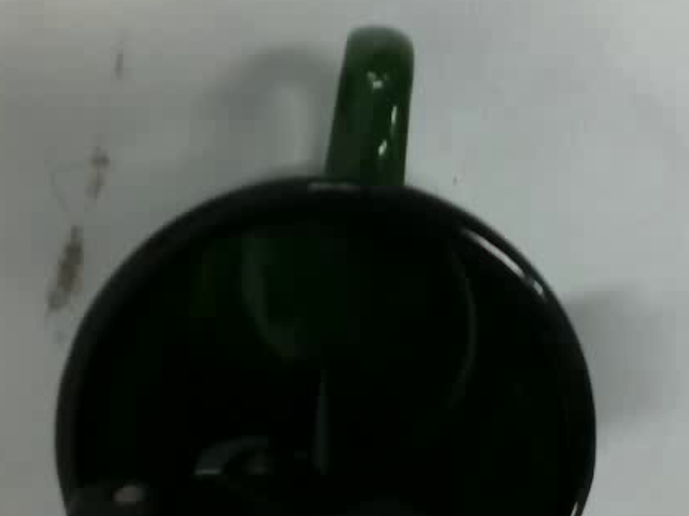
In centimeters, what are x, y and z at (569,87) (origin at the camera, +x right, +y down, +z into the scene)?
(5.3, -4.0, 23.5)

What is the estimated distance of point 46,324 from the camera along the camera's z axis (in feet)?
0.806

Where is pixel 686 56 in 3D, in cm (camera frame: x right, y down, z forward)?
(8.1, -4.8, 23.4)

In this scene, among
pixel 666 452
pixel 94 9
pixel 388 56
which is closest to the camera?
pixel 388 56

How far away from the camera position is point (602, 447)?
10.07 inches

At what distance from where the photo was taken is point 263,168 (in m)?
0.238

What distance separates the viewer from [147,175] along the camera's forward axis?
0.238m

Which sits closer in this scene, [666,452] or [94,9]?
[94,9]

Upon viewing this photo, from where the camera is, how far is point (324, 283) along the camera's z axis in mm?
238

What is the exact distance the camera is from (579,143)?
0.238 meters

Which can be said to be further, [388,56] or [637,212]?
[637,212]

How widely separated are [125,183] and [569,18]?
111 millimetres

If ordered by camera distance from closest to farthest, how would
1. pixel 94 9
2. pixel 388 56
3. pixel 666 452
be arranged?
1. pixel 388 56
2. pixel 94 9
3. pixel 666 452

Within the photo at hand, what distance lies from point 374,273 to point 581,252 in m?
0.052

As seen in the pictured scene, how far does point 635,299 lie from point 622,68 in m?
0.057

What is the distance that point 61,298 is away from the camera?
0.244m

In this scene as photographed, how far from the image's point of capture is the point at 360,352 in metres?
0.241

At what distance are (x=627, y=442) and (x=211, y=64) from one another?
14.1 cm

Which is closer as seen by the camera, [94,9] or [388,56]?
[388,56]

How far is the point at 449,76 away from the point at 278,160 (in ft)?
0.148

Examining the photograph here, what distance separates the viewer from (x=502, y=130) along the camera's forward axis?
0.778 ft

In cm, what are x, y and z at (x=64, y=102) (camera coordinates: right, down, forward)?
(-6.5, -3.6, 23.4)
